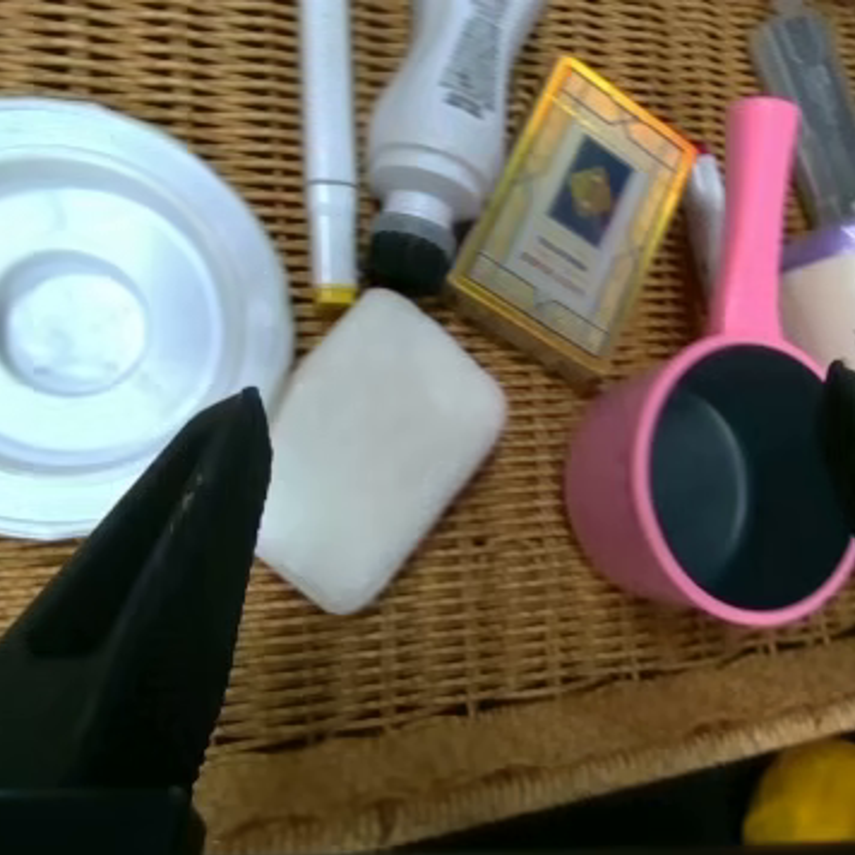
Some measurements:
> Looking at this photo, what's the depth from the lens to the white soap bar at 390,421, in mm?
Its depth is about 225 mm.
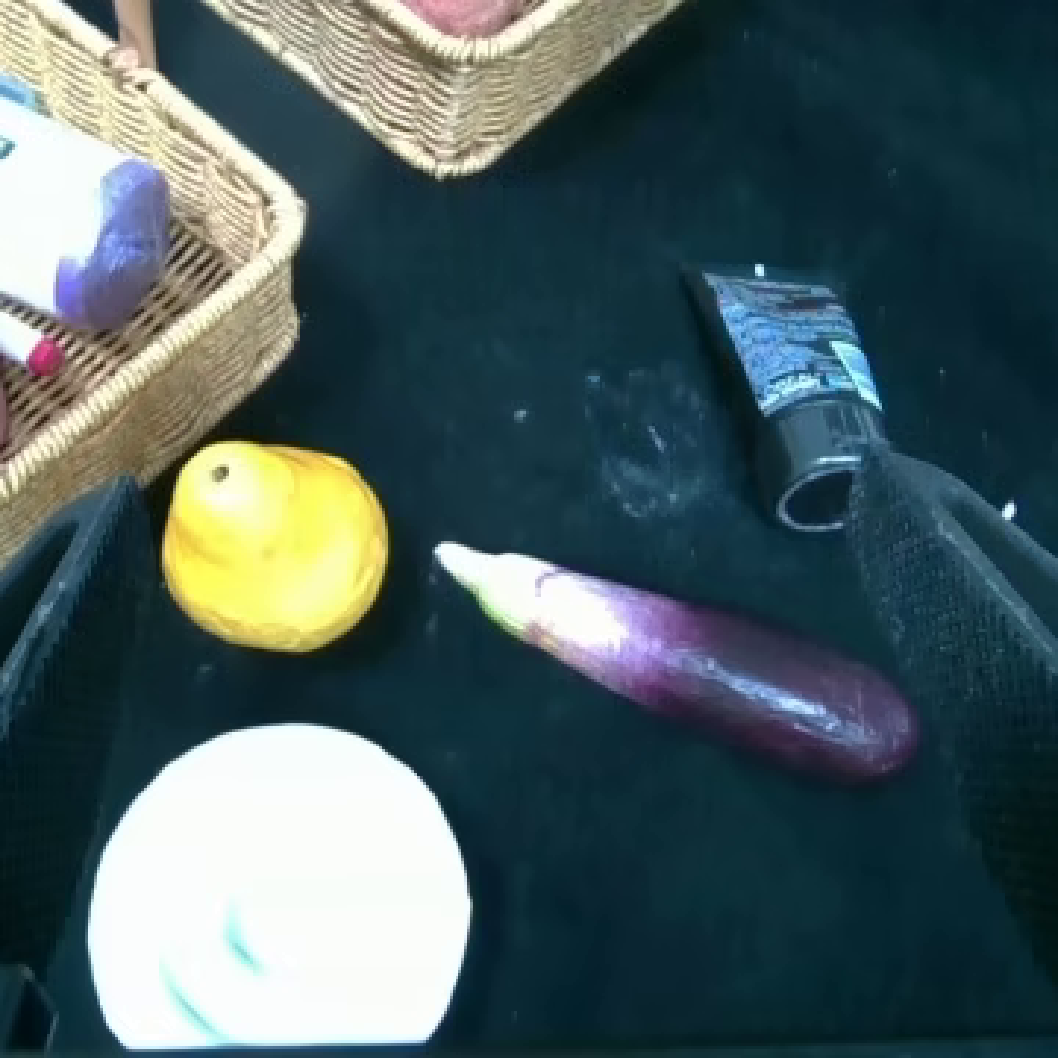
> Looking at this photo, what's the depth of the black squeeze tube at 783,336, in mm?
Its depth is about 376 mm.
